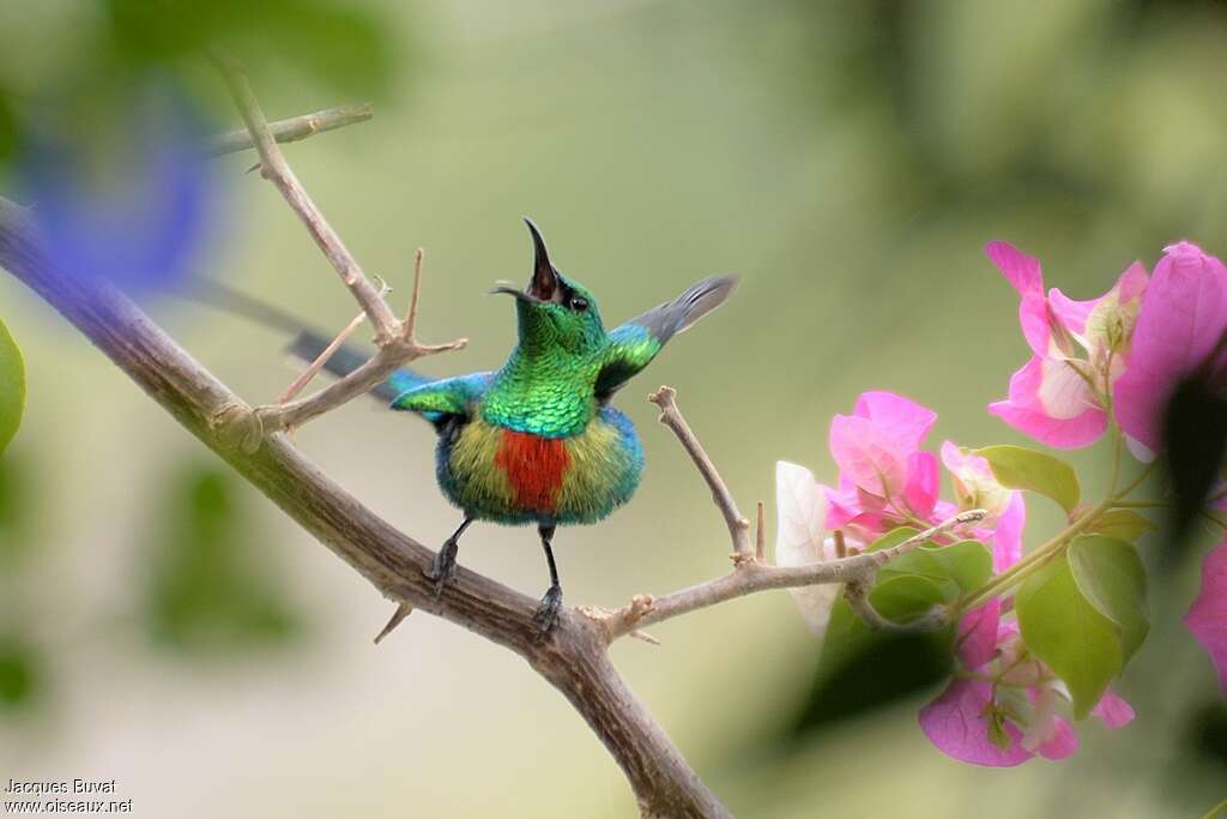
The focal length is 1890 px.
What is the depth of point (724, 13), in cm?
20.6
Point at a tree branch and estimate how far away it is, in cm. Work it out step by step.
Pixel: (754, 564)
Edge pixels: (584, 612), (981, 519)
Size in pixels = √((981 - 584)² + (612 - 519)²) = 408 px
True size ≈ 9.3 cm
Depth = focal length × true size / size in pixels = 1890 × 9.3 / 408 = 43.1 cm
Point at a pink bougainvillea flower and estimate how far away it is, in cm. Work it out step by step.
Pixel: (1065, 353)
Edge pixels: (1038, 262), (1063, 449)
Size in pixels = √((1063 - 1038)² + (449 - 262)²) = 189 px
True size ≈ 3.6 cm
Depth = focal length × true size / size in pixels = 1890 × 3.6 / 189 = 36.0 cm
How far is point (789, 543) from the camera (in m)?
0.43
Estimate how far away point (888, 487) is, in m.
0.41
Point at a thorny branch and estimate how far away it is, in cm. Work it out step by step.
Pixel: (344, 263)
Edge pixels: (230, 56), (362, 392)
Size in pixels = √((362 - 230)² + (392 - 56)²) = 361 px
True size ≈ 7.0 cm
Depth = focal length × true size / size in pixels = 1890 × 7.0 / 361 = 36.6 cm
